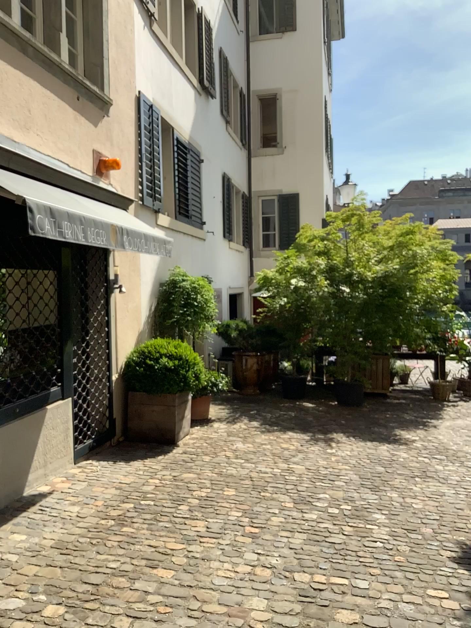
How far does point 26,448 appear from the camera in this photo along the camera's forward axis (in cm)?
417

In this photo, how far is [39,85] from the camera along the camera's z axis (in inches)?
171

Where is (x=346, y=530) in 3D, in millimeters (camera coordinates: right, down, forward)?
(752, 1496, 3611)

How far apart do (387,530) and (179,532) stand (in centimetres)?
144

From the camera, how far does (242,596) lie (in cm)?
271

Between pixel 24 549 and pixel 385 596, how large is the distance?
2.12 metres

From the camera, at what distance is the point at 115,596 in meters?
2.68

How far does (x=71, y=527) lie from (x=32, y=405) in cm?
121

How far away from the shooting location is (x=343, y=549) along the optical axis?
3.31 metres

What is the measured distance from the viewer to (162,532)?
3.44 meters

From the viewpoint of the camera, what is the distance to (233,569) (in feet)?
9.82

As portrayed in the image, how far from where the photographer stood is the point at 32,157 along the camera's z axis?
13.3 ft

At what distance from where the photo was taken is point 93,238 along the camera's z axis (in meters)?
3.89

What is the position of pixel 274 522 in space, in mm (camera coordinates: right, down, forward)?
(269, 1478, 3693)

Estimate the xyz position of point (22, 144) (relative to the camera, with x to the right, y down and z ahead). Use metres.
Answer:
(-1.62, -1.27, 3.98)
